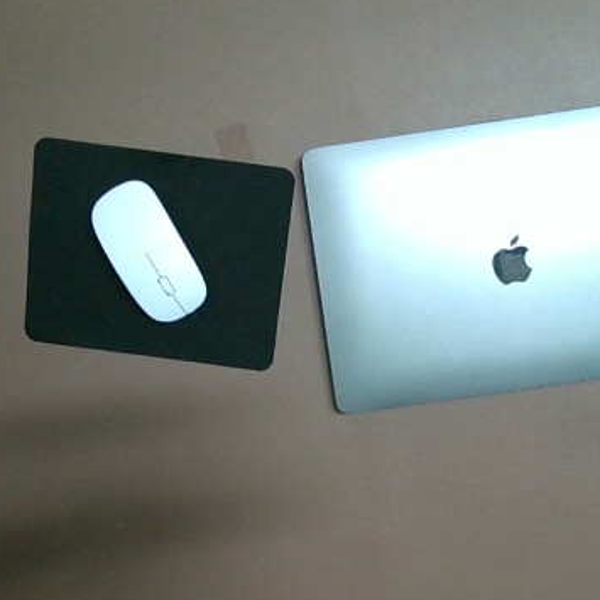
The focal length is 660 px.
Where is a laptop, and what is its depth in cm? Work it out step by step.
Location: (504, 256)
Edge pixels: (496, 123), (534, 387)
Span in pixels = √((534 − 496)² + (387 − 123)²) = 267 px
Physical span ≈ 21.0 cm
Distance from the camera = focal length × physical span / span in pixels = 660 × 21.0 / 267 = 51.9 cm
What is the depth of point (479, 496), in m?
0.560
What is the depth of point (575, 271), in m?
0.518
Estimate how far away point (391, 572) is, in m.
0.574
